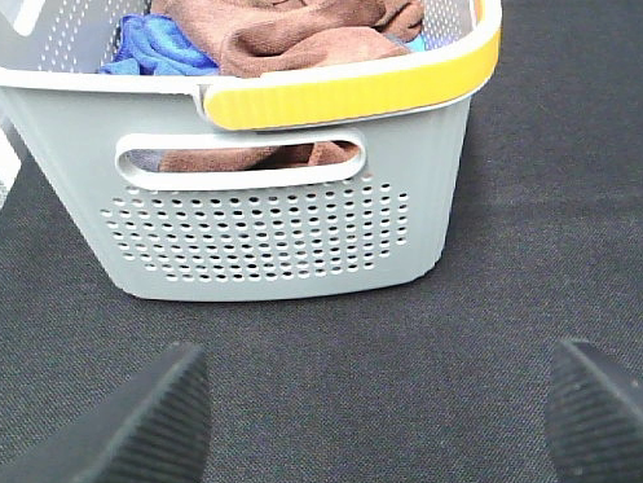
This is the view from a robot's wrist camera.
(1) To move the blue cloth at 154,44 toward the middle of the image, do I slide it left or right?
Solution: Right.
(2) As a diptych made by cutting this image in two, which panel shows the part of the blue cloth at 154,44, left or right?
Solution: Left.
